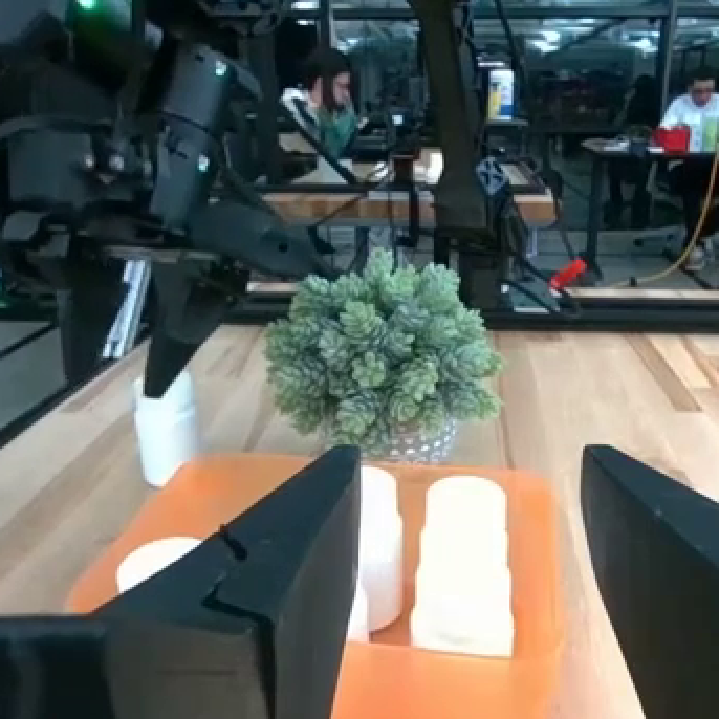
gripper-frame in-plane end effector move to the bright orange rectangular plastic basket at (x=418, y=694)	1 centimeter to the left, then 13 centimeters down
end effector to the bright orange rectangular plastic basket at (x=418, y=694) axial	8 centimeters
